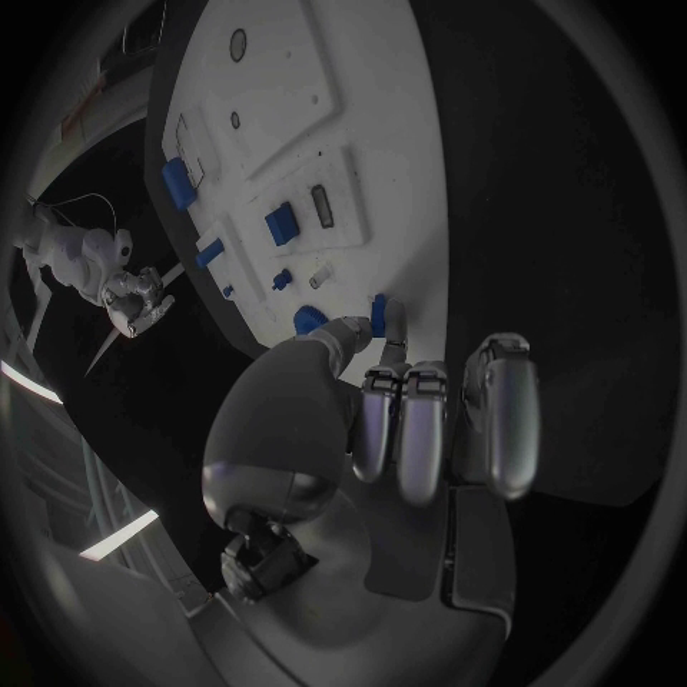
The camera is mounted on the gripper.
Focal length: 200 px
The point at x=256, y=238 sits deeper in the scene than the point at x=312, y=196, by 7.7 cm.
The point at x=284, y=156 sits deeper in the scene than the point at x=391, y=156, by 3.0 cm.
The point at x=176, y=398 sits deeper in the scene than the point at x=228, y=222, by 87.2 cm.
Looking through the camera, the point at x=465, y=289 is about 10.8 cm away.
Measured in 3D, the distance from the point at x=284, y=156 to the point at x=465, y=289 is 14.5 cm.
